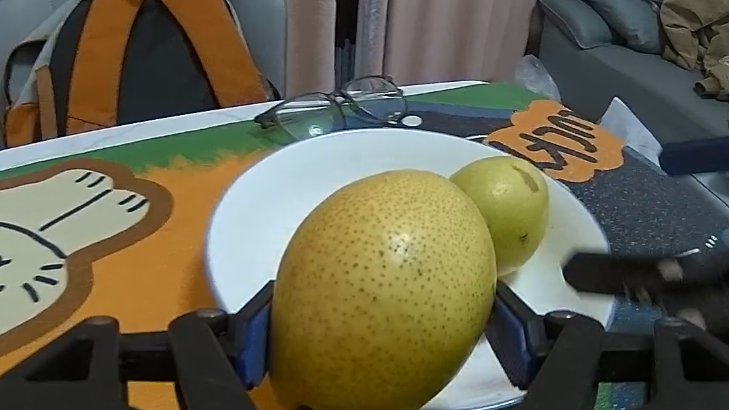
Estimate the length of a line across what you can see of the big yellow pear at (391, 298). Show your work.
Real size ≈ 5.3 cm
Edges: (273, 293), (492, 304)
Apparent size = √((492 − 273)² + (304 − 293)²) = 219 px
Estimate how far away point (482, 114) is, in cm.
45.4
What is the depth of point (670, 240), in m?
0.317
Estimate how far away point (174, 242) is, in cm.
27.5
